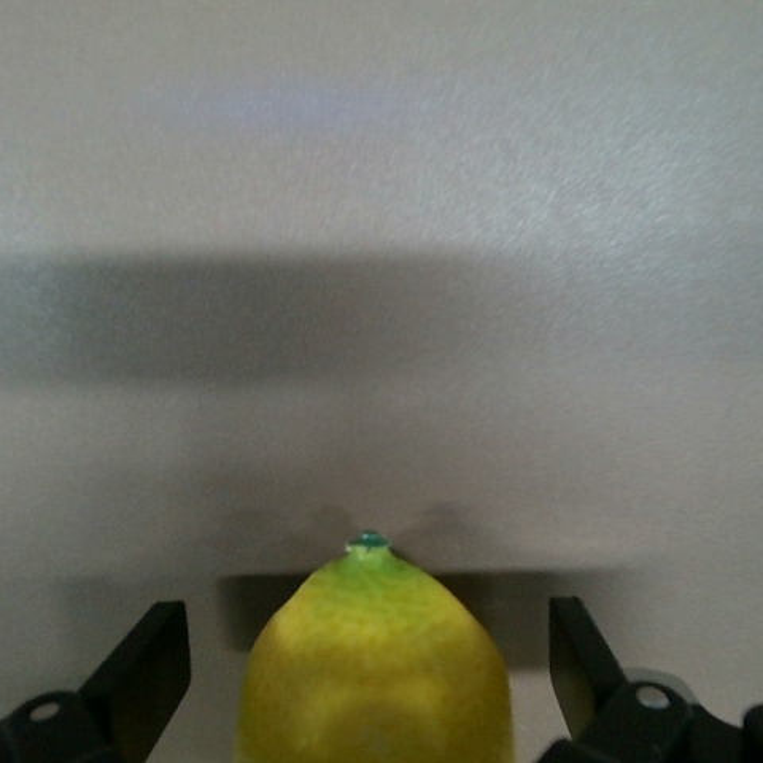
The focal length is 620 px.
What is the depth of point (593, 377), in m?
0.151
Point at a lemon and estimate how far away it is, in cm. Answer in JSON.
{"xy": [372, 668], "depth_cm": 12.2}
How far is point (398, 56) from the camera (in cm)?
13.7
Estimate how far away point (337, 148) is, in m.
0.141
